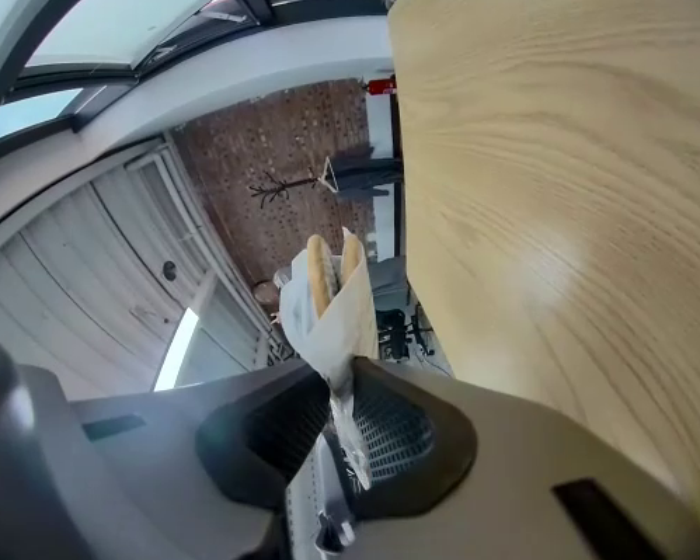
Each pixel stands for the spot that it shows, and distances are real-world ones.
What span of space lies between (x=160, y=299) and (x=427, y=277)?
267.6 centimetres

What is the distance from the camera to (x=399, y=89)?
30.1 cm

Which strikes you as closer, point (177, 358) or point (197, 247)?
point (177, 358)

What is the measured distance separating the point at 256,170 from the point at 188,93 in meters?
1.424

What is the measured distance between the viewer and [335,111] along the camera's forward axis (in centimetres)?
183.7

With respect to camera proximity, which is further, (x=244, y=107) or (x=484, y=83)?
(x=244, y=107)

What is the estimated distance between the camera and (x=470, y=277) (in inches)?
10.72

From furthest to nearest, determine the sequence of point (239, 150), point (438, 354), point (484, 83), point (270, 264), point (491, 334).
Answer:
point (270, 264) → point (438, 354) → point (239, 150) → point (491, 334) → point (484, 83)

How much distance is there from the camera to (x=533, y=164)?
4.85 inches

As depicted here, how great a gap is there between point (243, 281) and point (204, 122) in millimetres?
2322

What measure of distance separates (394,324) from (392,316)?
0.368 feet

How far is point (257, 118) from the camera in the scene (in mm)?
1762

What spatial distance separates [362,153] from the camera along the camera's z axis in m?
2.196

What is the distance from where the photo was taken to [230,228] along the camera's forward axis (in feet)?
8.650

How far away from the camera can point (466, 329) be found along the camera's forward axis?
1.025 ft

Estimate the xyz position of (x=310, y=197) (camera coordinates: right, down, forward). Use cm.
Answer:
(-49.4, -103.6, 250.5)

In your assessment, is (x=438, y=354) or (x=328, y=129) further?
(x=438, y=354)

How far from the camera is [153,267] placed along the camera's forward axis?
182.3 cm

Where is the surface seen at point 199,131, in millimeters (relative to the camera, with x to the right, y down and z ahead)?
(-1683, -1622, 1712)

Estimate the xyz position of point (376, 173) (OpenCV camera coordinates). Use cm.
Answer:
(30.0, -116.2, 213.6)

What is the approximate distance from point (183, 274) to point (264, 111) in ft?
7.261

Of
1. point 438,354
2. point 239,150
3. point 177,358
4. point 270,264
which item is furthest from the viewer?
point 270,264

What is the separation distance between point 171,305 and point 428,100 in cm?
289.7
